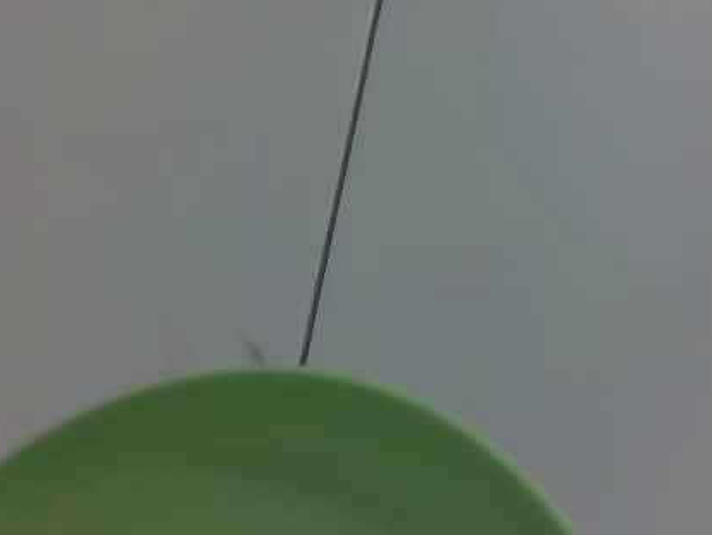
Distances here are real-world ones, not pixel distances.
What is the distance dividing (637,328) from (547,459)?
0.08 m

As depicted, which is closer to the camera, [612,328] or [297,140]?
[612,328]

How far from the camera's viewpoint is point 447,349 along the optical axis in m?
0.52

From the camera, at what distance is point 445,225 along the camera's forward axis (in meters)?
0.55

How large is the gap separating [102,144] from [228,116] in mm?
79

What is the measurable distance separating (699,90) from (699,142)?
0.03 meters

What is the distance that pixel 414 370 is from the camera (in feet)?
1.71

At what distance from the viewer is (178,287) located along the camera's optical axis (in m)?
0.57

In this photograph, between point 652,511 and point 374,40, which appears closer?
point 652,511

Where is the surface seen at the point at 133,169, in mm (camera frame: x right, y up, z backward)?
(-130, 57, -616)

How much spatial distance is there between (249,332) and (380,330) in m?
0.07

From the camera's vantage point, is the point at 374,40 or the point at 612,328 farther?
the point at 374,40

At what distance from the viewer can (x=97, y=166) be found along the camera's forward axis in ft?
2.04

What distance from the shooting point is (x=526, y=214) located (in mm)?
539

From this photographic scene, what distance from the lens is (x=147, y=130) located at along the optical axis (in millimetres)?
625

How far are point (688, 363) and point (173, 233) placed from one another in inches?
11.20

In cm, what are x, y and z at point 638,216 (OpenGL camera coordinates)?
(14.2, 2.6, -52.1)

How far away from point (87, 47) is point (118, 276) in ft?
0.56

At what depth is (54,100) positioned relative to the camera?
654 millimetres

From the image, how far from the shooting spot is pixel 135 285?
581 mm

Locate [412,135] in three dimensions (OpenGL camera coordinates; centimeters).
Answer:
(3.2, 7.4, -57.8)
